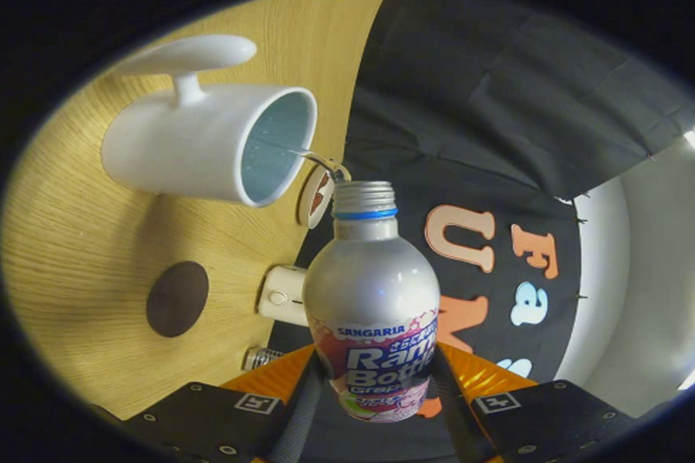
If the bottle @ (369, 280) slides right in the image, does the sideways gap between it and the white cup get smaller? No
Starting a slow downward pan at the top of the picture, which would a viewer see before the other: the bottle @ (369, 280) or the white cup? The white cup
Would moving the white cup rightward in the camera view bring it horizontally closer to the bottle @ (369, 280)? Yes
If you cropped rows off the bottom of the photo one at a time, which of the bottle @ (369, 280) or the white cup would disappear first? The bottle
